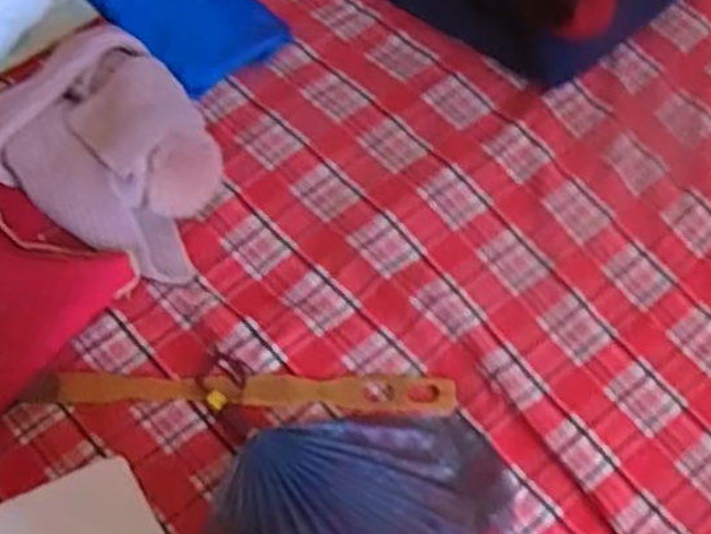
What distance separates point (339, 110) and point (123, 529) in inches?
22.76

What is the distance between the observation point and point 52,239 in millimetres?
1037

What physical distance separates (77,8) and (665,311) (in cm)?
84.5

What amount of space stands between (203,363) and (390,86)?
1.430ft

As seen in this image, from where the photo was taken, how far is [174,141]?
102.9cm

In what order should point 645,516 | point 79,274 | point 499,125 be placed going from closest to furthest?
1. point 645,516
2. point 79,274
3. point 499,125

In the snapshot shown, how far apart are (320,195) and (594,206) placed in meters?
0.33

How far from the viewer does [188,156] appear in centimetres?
103.9

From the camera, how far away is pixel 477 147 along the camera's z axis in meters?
1.09

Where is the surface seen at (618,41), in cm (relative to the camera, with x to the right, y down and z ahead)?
(33.6, -28.8, 115.3)

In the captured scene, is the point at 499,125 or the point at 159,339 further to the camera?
the point at 499,125

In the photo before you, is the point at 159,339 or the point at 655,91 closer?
the point at 159,339

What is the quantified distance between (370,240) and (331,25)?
338mm

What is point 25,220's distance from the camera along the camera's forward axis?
1043 mm

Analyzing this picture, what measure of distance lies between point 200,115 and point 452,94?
1.039 ft

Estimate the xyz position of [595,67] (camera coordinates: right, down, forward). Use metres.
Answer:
(0.308, -0.255, 1.154)

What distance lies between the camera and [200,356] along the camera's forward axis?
3.214ft

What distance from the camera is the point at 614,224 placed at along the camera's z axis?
1054 mm

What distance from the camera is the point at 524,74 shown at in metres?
1.14

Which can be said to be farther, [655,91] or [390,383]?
[655,91]

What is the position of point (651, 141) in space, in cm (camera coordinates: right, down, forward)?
(36.6, -15.5, 111.3)

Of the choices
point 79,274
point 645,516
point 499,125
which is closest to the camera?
point 645,516

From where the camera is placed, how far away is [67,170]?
1.04 meters
